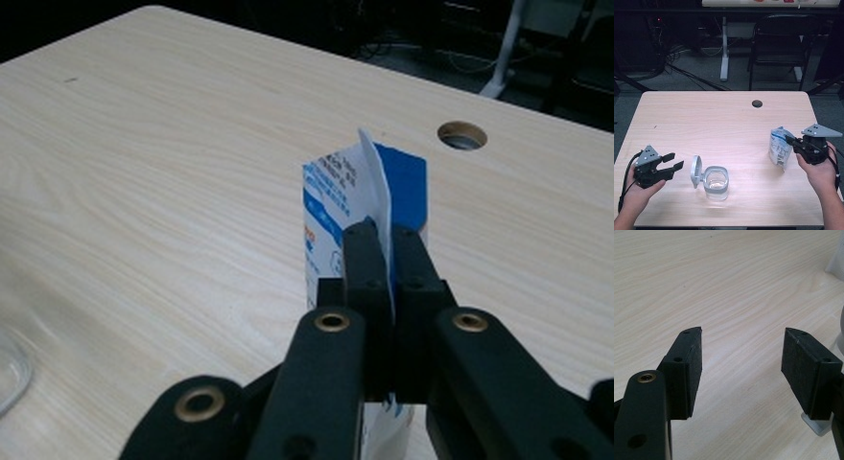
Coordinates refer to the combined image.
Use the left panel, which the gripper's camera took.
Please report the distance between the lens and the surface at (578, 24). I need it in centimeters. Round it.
90cm
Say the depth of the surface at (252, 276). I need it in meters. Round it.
0.31m
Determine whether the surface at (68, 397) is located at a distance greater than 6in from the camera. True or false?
True
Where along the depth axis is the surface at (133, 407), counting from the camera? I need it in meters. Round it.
0.25m
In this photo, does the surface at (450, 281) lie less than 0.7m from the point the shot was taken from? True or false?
True
